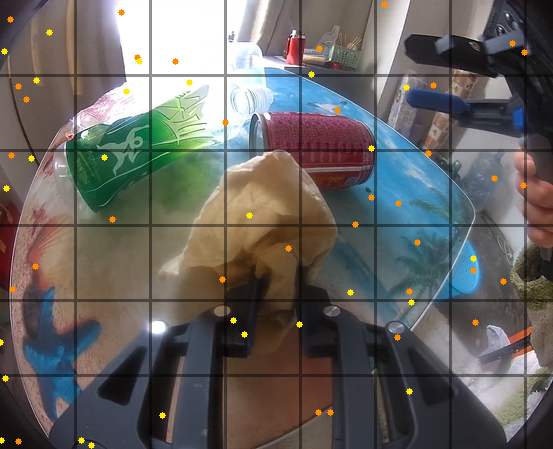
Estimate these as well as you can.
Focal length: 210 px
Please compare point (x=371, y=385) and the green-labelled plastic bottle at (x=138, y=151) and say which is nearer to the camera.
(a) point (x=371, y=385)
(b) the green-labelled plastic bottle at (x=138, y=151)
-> (a) point (x=371, y=385)
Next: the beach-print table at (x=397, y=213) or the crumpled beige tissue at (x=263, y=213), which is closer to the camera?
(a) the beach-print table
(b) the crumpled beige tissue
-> (b) the crumpled beige tissue
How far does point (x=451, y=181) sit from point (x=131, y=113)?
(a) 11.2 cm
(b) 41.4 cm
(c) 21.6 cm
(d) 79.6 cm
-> (b) 41.4 cm
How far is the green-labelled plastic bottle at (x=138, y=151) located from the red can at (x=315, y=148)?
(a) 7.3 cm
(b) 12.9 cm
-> (b) 12.9 cm
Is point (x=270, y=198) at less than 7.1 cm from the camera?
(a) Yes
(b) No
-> (b) No
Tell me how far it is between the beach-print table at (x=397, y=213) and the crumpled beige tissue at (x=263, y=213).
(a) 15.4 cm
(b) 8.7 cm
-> (a) 15.4 cm
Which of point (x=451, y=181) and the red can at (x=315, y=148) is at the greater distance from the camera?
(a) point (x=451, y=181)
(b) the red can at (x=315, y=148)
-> (a) point (x=451, y=181)
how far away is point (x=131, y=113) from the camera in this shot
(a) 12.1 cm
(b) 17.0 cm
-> (a) 12.1 cm
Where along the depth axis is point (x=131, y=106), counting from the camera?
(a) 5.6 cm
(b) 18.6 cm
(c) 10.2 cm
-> (b) 18.6 cm
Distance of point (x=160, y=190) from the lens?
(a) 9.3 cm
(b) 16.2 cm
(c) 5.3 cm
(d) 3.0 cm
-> (b) 16.2 cm
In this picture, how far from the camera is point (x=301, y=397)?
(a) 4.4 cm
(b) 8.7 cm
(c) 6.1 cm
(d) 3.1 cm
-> (b) 8.7 cm
